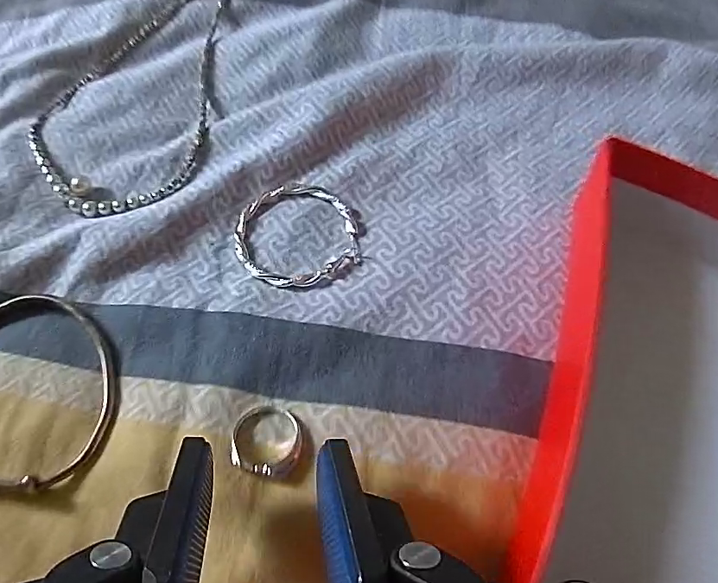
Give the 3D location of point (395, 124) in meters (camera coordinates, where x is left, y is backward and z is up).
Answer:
(-0.015, -0.198, 0.064)

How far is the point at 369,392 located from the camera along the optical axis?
0.480ft

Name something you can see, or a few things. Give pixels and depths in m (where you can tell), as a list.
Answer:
- small silver ring [266,440]
- chain necklace [123,144]
- twisted silver bracelet [296,239]
- thin metal bangle [20,395]
- red box [581,334]: 0.127 m

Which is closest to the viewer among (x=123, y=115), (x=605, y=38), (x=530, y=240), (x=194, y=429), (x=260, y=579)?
(x=260, y=579)

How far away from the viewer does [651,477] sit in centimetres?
13.7

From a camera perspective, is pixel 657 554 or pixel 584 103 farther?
pixel 584 103

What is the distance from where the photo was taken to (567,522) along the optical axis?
0.430 ft

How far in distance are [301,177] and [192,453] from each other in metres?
0.109

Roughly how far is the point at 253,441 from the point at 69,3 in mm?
275

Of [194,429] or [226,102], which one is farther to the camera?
[226,102]

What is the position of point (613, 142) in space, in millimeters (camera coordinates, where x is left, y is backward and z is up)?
(-78, -143, 45)

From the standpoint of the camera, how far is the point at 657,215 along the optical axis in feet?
0.518

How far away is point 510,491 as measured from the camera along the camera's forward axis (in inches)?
5.27

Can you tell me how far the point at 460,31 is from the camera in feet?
0.750

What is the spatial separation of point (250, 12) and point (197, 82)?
59mm

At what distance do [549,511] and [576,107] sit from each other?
0.169 metres

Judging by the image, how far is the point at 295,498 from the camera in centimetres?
13.0

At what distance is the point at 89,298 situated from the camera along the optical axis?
0.514ft
